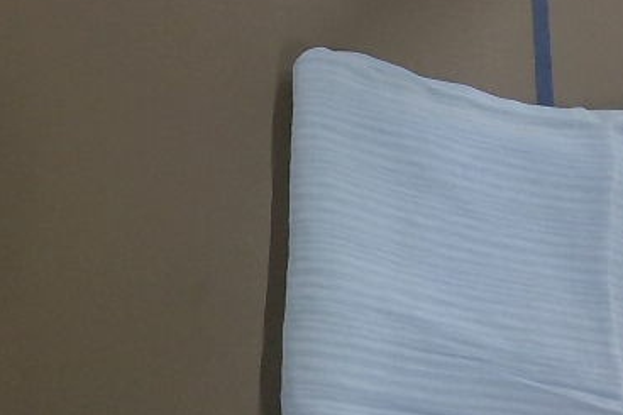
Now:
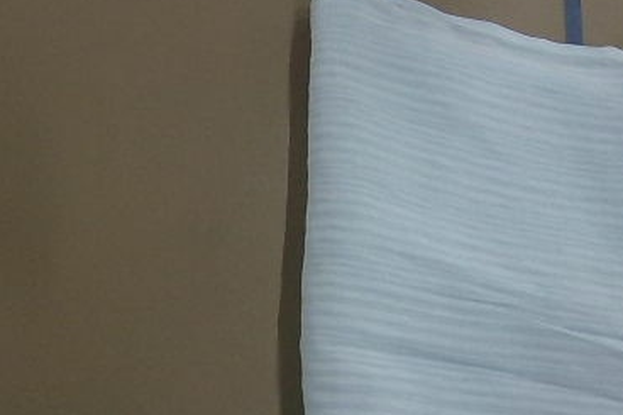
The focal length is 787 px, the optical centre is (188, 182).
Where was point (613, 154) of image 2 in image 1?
[580, 212]
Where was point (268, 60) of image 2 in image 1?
[252, 122]
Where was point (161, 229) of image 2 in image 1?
[149, 286]
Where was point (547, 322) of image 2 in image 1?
[517, 375]
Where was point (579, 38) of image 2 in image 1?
[550, 97]
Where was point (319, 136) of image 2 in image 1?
[300, 195]
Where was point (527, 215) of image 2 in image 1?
[498, 271]
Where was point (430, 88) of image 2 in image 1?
[406, 149]
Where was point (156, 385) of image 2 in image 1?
out of view
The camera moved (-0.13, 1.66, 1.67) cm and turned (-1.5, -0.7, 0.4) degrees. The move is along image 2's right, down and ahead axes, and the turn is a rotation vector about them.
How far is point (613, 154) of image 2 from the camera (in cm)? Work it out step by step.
Match in image 1: (580, 212)
Lens distortion: small
Without the rotation = (580, 212) rotated by (1.5, 0.7, -0.4) degrees = (592, 189)
Disparity in y = 189 - 154 = 35 px
Pixels from centre = 189 - 182 = 7 px
Depth = (focal length · move down - pixels from centre · move ahead) / disparity = (787 · 1.66 - 7 · 1.67) / 35 = (1306.42 - 11.69) / 35 = 1294.73 / 35 = 37.0 cm
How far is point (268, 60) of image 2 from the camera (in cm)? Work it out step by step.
Match in image 1: (252, 122)
Lens distortion: small
Without the rotation = (252, 122) rotated by (1.5, 0.7, -0.4) degrees = (261, 101)
Disparity in y = 101 - 60 = 41 px
Pixels from centre = 101 - 182 = -81 px
Depth = (focal length · move down - pixels from centre · move ahead) / disparity = (787 · 1.66 - (-81) · 1.67) / 41 = (1306.42 - (-135.27)) / 41 = 1441.69 / 41 = 35.2 cm
